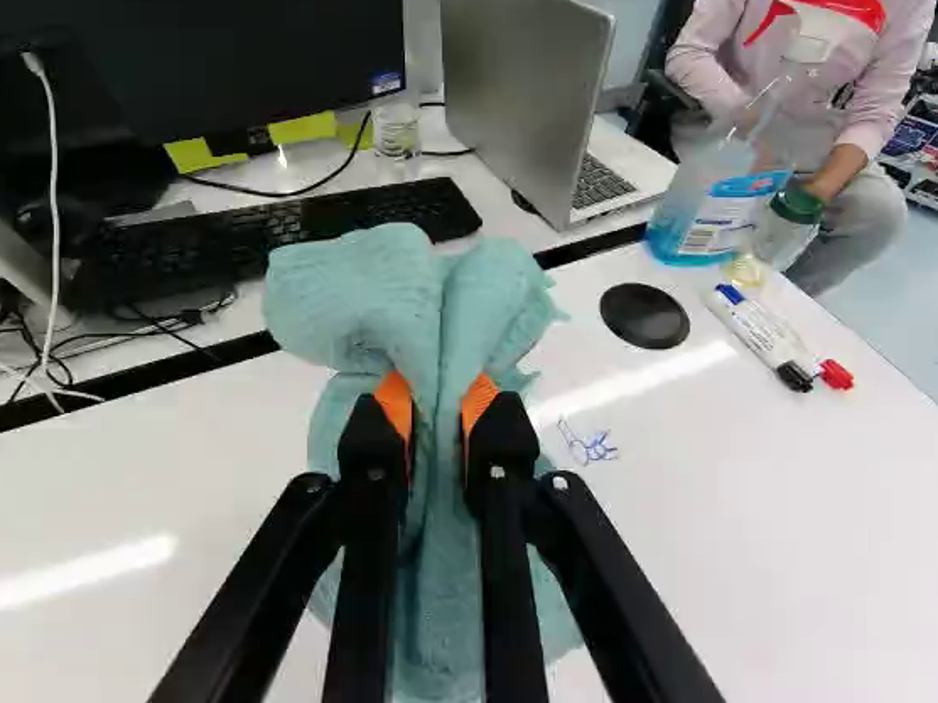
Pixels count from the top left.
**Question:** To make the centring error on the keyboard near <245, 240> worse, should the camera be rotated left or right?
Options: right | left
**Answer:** right

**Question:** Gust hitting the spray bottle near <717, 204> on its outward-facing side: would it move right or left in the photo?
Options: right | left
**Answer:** left

